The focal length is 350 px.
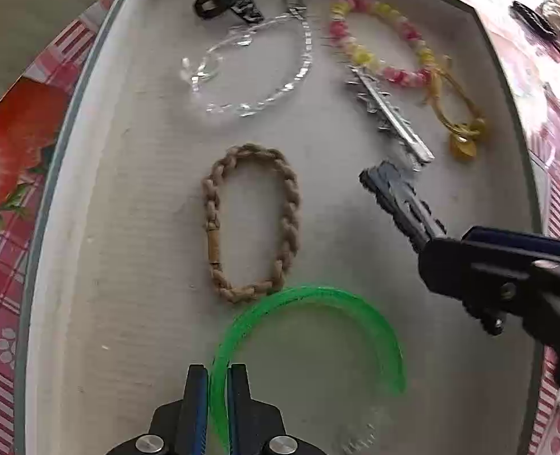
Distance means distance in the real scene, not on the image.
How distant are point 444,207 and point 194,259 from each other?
123 millimetres

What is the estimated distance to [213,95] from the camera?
0.157 metres

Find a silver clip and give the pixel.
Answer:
(387, 114)

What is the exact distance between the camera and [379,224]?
6.07 inches

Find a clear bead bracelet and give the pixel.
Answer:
(249, 65)

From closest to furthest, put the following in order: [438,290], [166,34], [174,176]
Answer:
1. [438,290]
2. [174,176]
3. [166,34]

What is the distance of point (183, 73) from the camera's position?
0.520ft

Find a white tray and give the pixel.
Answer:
[54, 214]

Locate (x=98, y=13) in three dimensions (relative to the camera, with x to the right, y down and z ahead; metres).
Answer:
(-0.096, -0.131, 0.159)

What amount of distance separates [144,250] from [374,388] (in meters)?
0.111

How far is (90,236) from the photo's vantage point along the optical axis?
12.9cm

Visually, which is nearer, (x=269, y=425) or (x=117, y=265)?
(x=269, y=425)

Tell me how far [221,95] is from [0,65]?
300 mm

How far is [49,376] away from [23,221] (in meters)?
0.071

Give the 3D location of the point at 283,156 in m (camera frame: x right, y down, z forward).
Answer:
(0.002, -0.031, 0.154)

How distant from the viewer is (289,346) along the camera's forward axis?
0.133 m

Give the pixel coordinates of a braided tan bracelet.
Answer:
(252,222)

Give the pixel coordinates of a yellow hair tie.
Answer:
(458,116)

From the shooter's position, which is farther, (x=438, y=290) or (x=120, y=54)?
(x=120, y=54)

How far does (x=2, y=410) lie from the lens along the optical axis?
0.103 m

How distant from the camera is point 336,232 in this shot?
14.9cm

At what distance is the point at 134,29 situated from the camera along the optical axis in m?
0.154

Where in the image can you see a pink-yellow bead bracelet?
(380, 36)
